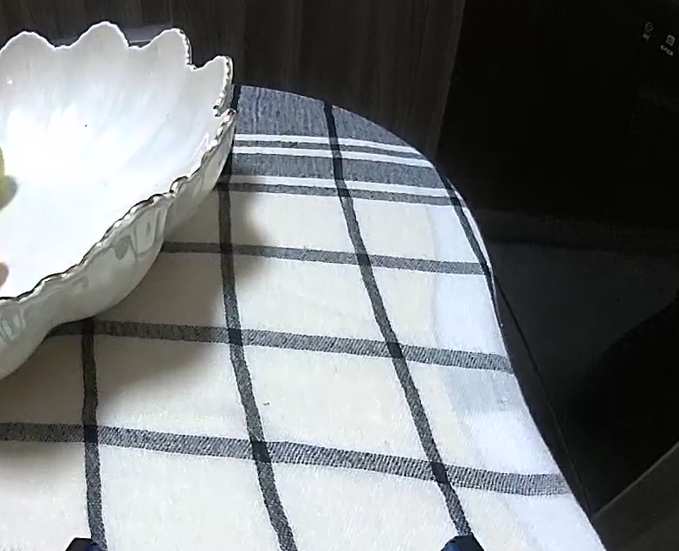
The camera sees the spot at column 309, row 92 at a depth of 79.5 cm.
The z-distance from the camera to the spot at column 509, row 500 is 16.8 cm.
The estimated depth of the spot at column 574, row 140 from the camera is 49.6 cm.
The spot at column 361, row 203 and the spot at column 509, row 500 are 16.9 cm apart.
The distance between the camera and the spot at column 106, row 458 comes out to 16.3 cm.
The image puts the spot at column 14, row 246 at a depth of 23.1 cm.
Measured point to point, the spot at column 106, row 458 and the spot at column 574, row 140 are 50.4 cm apart.
